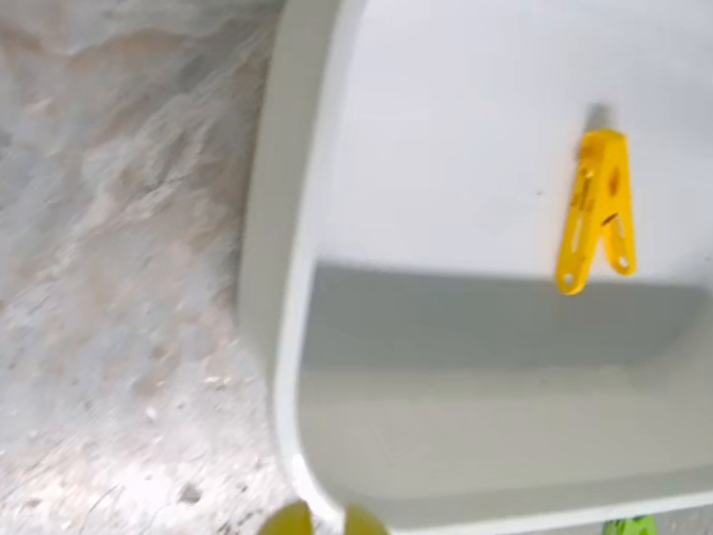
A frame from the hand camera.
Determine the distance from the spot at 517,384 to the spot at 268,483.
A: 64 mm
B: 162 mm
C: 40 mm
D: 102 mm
D
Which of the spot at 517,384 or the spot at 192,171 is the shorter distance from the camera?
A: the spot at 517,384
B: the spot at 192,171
B
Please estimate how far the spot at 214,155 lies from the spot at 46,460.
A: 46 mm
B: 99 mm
B
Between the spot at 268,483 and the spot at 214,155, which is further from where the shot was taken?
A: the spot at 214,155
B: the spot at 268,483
B
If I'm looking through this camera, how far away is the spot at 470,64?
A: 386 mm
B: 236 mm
B
